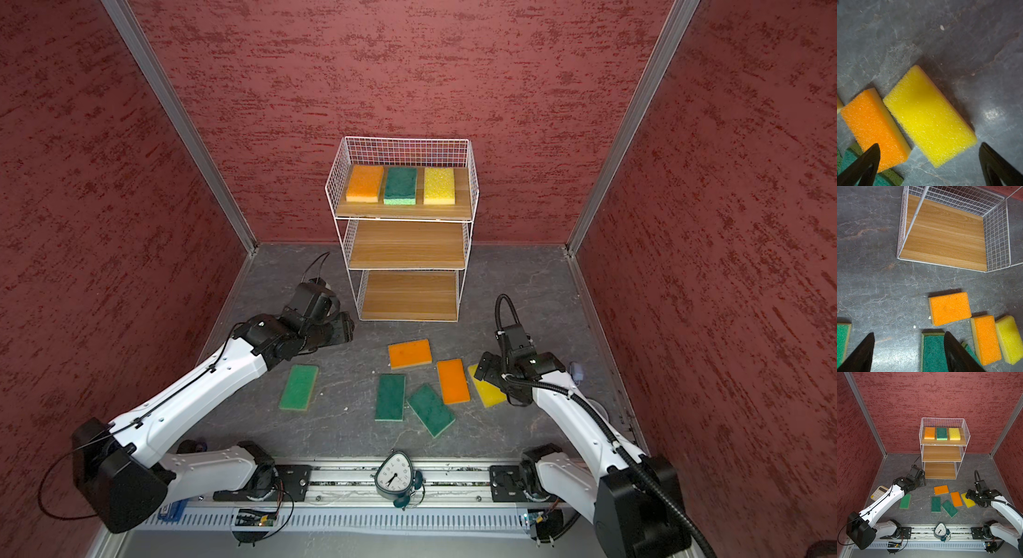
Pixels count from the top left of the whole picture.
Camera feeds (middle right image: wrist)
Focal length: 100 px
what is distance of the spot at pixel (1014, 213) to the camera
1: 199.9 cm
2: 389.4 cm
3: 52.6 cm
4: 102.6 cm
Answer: 3
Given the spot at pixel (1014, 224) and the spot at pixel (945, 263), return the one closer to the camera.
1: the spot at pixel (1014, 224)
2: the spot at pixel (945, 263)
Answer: 2
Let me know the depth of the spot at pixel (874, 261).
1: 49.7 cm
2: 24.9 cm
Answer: 2
